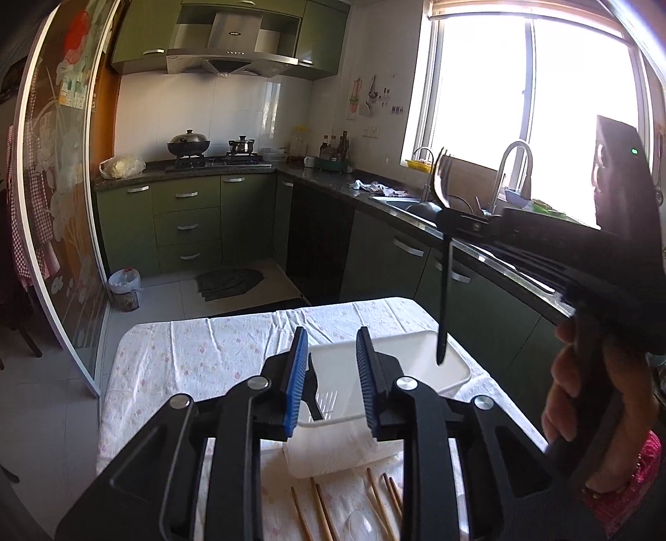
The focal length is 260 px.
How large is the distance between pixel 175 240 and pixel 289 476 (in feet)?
5.566

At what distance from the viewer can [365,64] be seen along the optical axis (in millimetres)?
1451

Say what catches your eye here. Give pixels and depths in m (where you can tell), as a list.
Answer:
- clear plastic spoon (362, 527)
- white tray (454, 375): 0.178 m
- bin (125, 287): 1.203 m
- floral cloth (187, 358): 0.323 m
- paper towel roll (341, 452): 0.171 m

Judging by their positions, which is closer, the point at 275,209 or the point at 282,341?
the point at 282,341

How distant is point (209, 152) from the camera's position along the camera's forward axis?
1781 mm

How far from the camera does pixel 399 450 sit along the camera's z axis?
0.757ft

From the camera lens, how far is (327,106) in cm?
185.8

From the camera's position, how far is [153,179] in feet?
4.003

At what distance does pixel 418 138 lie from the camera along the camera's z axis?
1.417 metres

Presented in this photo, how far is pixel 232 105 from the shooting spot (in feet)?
5.528

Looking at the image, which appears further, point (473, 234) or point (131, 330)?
point (131, 330)

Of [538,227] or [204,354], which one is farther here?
[204,354]

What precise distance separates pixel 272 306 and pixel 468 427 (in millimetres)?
1592

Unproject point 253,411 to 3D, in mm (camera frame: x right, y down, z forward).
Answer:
(-23, 41, 66)

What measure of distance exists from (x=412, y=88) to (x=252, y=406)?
1751 millimetres

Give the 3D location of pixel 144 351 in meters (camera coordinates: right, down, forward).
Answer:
(-0.291, 0.122, 0.309)

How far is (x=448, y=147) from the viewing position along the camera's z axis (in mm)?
1278

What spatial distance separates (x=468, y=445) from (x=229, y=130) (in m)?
2.305
